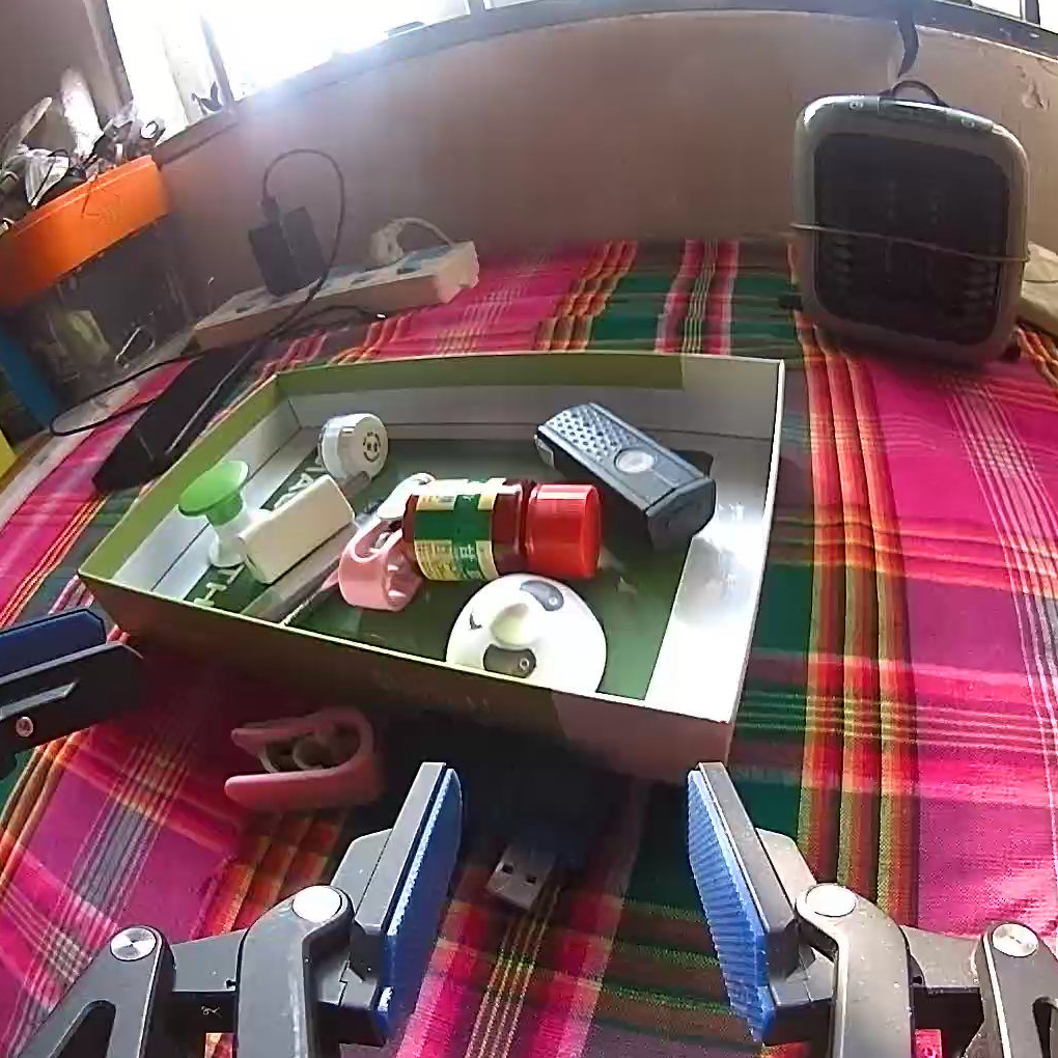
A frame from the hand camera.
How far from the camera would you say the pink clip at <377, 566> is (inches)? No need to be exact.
Depth: 7 inches.
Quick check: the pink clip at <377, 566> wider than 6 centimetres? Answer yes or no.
No.
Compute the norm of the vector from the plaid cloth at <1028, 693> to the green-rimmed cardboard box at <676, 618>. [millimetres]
approx 108 millimetres
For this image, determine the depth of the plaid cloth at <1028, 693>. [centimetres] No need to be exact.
Its depth is about 15 centimetres.
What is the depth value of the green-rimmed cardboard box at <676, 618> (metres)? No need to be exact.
Roughly 0.18 metres from the viewpoint.
